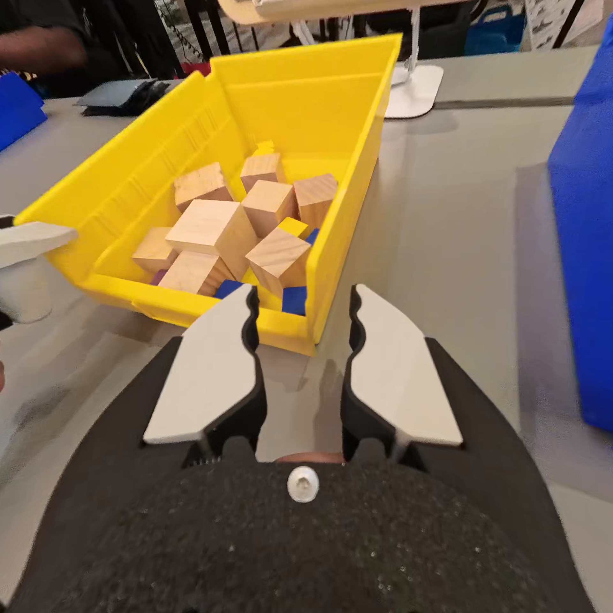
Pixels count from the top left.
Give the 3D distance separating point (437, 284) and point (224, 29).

188.6 in

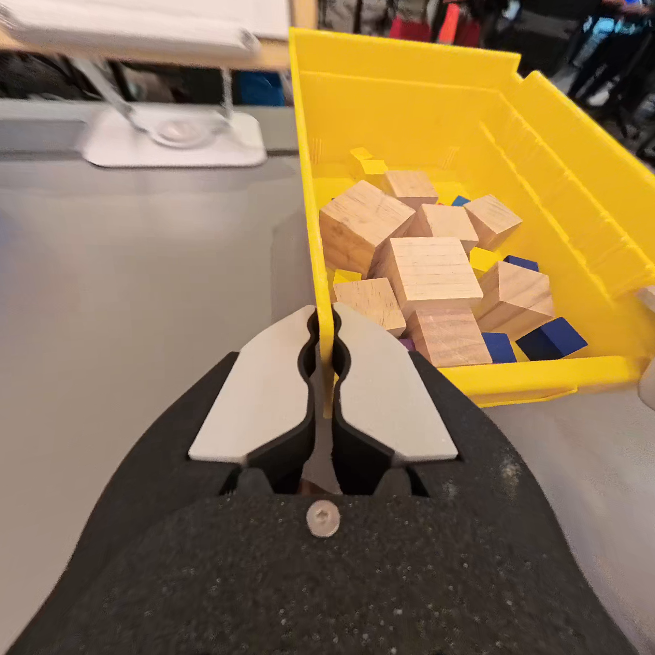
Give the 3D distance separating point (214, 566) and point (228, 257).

11.1 in

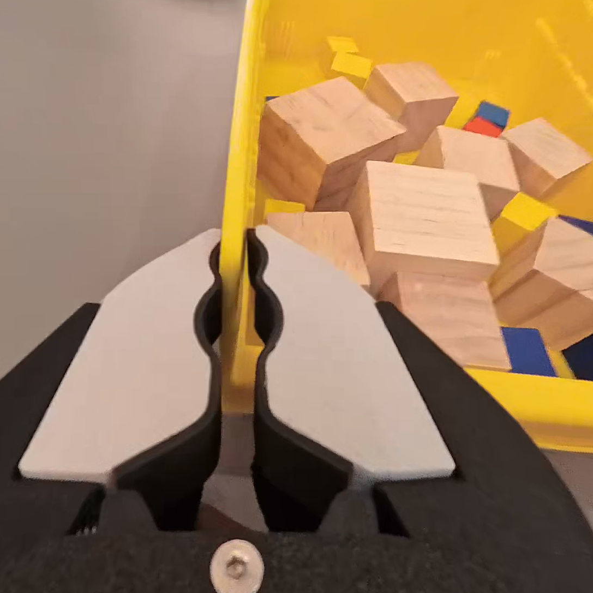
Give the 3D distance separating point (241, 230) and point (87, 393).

2.4 in

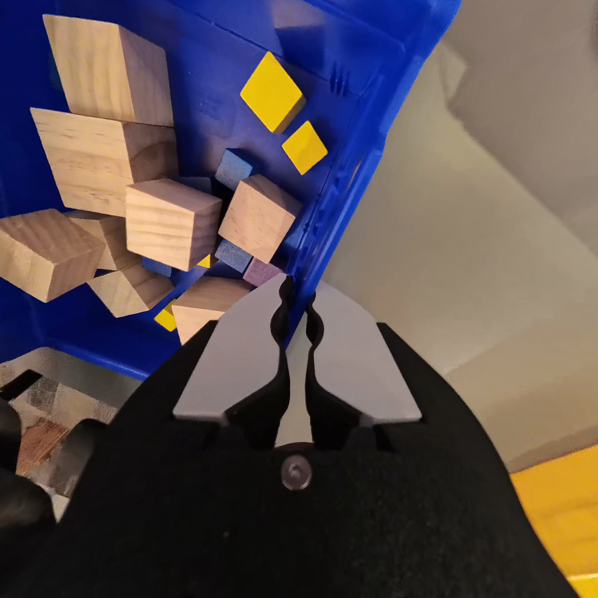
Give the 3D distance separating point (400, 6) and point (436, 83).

4.1 in

